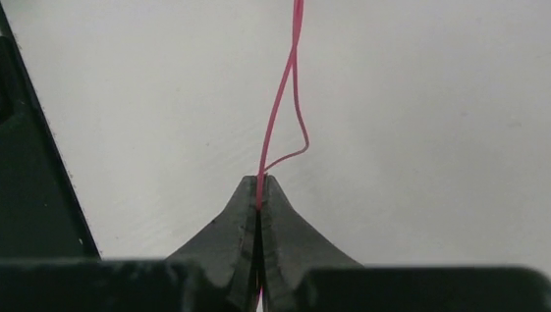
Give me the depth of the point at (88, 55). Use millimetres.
272 millimetres
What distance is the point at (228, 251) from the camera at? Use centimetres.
8.3 centimetres
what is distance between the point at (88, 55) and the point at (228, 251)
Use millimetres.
237 millimetres
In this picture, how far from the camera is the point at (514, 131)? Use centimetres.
22.5 centimetres
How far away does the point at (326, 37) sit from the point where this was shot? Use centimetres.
25.3 centimetres
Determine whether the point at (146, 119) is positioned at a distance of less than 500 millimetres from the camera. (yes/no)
yes
